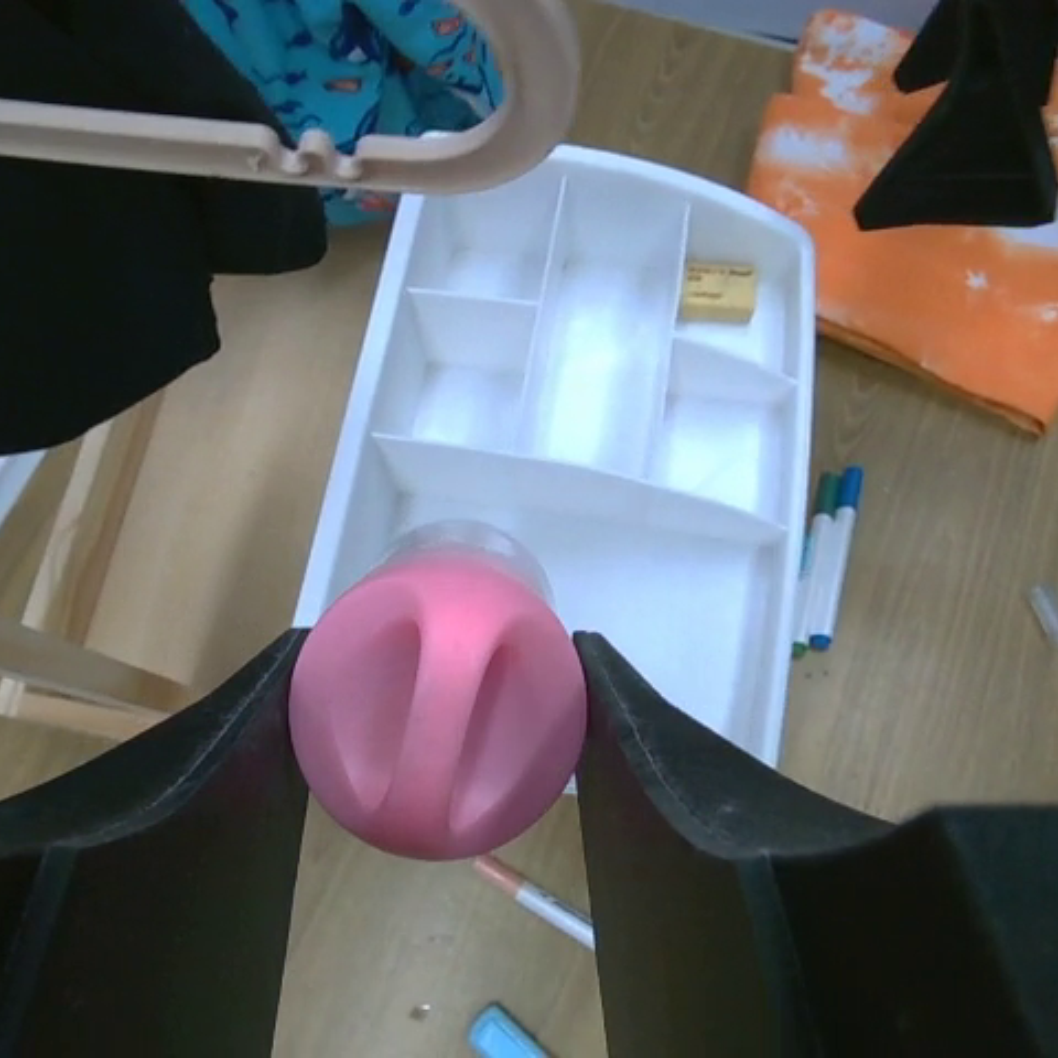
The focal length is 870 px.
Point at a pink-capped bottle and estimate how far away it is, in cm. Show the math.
Pixel: (439, 710)
Opposite edges: (329, 809), (548, 605)
Size in pixels = sqrt((548 - 329)^2 + (809 - 605)^2) = 299 px
True size ≈ 4.1 cm
Depth = focal length * true size / size in pixels = 870 * 4.1 / 299 = 11.9 cm
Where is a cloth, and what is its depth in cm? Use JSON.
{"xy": [391, 67], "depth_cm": 49.5}
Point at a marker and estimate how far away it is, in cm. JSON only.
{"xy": [851, 486], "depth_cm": 55.4}
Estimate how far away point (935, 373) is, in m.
0.560
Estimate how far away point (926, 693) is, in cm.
51.8
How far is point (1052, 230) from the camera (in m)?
0.577
